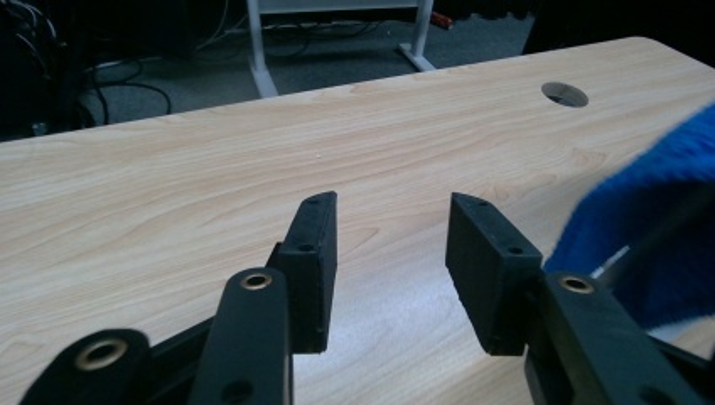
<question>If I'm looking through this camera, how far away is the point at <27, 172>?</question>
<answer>25.6 centimetres</answer>
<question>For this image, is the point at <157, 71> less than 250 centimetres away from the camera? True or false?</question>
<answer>True</answer>
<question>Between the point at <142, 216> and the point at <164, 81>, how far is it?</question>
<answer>144.8 centimetres</answer>
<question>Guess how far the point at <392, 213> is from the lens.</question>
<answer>25.9 centimetres</answer>
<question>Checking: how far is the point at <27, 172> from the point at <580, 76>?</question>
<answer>53.5 centimetres</answer>
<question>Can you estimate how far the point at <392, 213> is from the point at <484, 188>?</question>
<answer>8.1 centimetres</answer>
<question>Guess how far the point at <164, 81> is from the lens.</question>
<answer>144.8 centimetres</answer>
